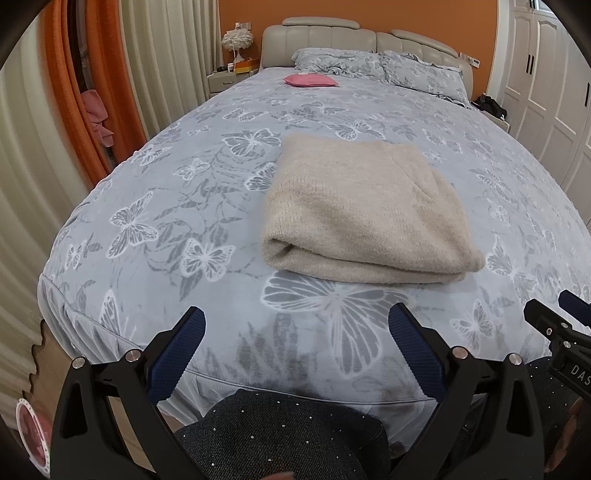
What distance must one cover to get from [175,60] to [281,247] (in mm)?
1802

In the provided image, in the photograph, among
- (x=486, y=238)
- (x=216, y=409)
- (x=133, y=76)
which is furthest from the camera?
(x=133, y=76)

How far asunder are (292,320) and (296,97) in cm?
79.9

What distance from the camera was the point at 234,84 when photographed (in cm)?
161.6

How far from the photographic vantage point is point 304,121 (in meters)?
0.548

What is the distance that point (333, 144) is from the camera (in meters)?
0.295

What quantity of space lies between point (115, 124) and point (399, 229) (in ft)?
4.776

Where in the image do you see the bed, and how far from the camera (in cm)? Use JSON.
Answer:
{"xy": [192, 206], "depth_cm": 32.2}

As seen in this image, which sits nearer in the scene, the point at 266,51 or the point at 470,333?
the point at 470,333

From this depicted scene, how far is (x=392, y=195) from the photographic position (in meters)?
0.231

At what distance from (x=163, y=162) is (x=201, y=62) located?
1.791m

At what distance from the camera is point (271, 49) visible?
4.531ft

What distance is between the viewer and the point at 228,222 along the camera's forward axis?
299mm

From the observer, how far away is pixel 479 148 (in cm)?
55.0

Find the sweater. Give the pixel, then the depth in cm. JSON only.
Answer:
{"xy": [365, 210], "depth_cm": 20.5}

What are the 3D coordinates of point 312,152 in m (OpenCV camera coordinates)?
(0.022, -0.108, 0.269)

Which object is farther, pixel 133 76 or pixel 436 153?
pixel 133 76

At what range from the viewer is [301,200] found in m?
0.210

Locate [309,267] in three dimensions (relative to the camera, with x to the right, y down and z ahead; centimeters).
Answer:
(1.4, 2.7, 22.6)
